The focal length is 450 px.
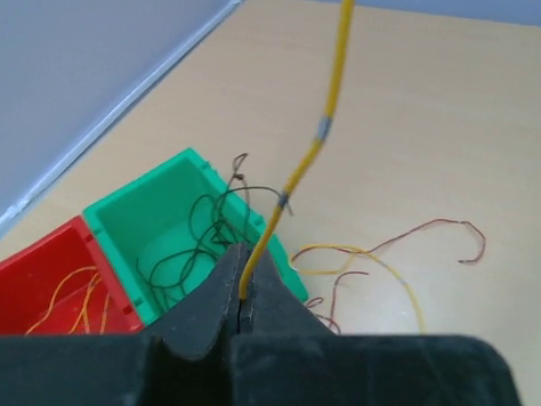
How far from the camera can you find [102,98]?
626 mm

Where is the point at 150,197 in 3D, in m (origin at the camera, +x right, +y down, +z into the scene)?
(-0.118, -0.005, 0.436)

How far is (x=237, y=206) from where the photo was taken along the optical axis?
380 mm

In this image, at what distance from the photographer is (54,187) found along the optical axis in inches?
22.40

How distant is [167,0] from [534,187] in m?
0.560

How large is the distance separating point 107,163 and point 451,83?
17.40 inches

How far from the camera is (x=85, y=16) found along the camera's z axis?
1.846 ft

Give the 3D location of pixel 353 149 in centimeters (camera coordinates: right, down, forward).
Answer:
(9.4, -6.0, 50.9)

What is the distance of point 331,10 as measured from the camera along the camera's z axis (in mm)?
707

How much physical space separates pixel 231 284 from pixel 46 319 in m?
0.388

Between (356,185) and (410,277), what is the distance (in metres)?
0.119

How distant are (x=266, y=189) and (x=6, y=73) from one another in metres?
0.324

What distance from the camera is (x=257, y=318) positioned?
0.277 feet

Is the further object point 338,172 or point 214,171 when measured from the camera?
point 338,172

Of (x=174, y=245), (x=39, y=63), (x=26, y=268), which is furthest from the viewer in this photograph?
(x=39, y=63)

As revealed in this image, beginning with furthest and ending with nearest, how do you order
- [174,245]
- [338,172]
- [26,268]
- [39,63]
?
[39,63], [338,172], [174,245], [26,268]

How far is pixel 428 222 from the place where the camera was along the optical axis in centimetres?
42.8

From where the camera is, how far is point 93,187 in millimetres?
545

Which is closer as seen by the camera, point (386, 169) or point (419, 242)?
point (419, 242)

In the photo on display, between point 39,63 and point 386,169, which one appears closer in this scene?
point 386,169

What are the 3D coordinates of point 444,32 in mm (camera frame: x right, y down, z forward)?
(242, -237, 619)

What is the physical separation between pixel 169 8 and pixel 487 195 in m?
0.529

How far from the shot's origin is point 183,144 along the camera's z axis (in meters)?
0.565
